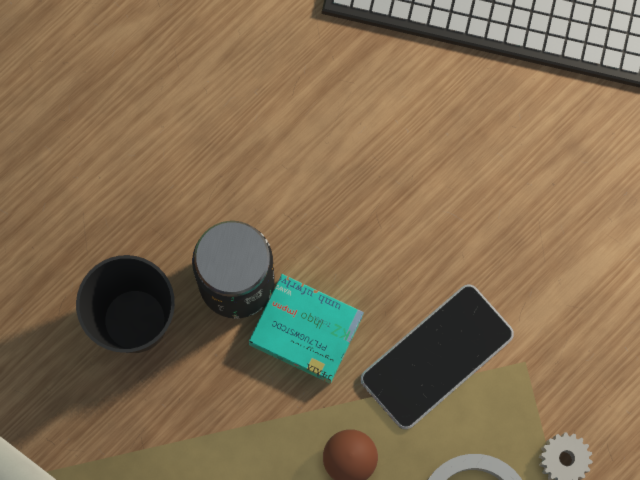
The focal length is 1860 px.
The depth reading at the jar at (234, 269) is 164 centimeters.
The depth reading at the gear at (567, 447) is 172 centimeters.
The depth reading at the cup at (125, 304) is 176 centimeters.
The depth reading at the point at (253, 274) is 164 centimeters.
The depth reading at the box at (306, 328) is 173 centimeters.
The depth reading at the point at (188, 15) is 182 centimeters.
